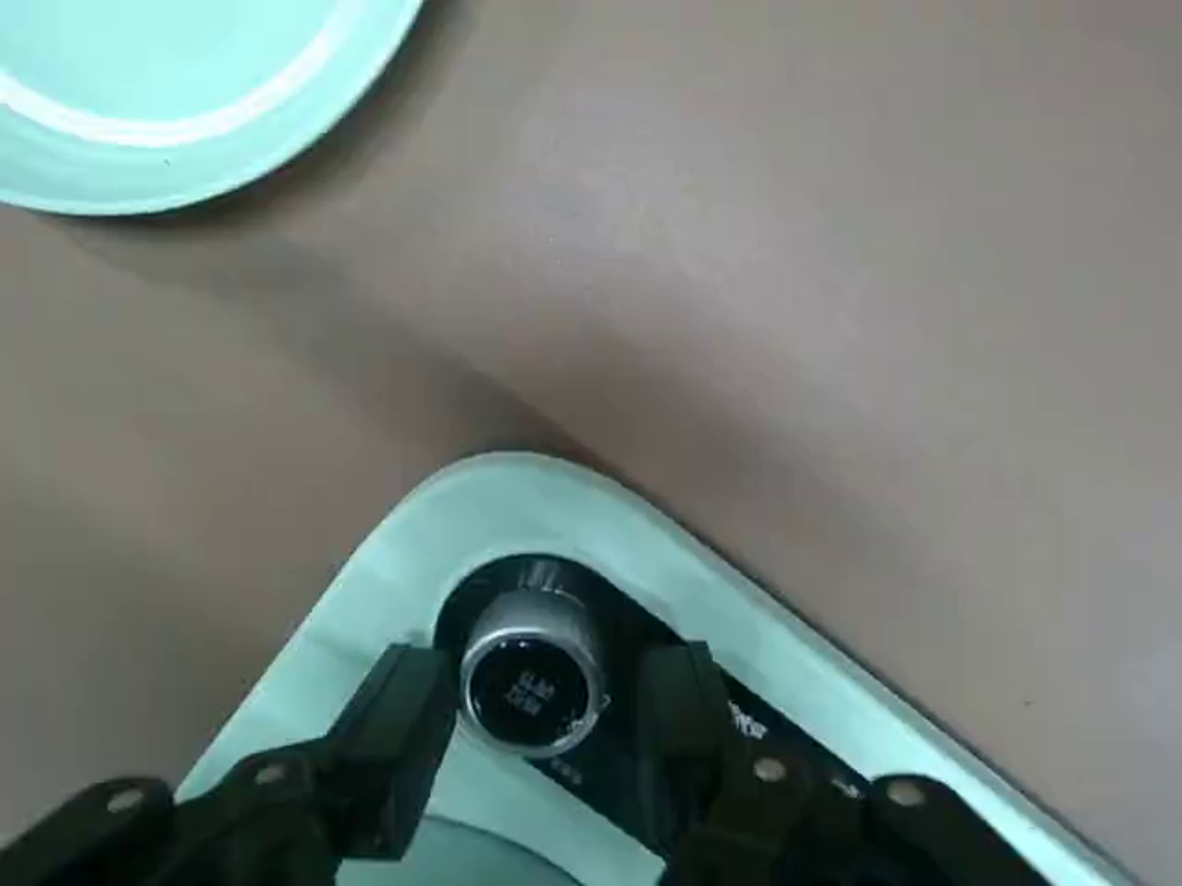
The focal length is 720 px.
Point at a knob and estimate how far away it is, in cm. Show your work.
Position in the image: (530, 665)
Endpoints: (532, 589), (532, 757)
Size in pixels = 757 − 589 = 168 px
Real size ≈ 3.7 cm
Distance = focal length × real size ÷ size in pixels = 720 × 3.7 ÷ 168 = 15.9 cm
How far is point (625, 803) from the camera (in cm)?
18.1
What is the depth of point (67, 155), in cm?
19.7
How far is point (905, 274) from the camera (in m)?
0.21
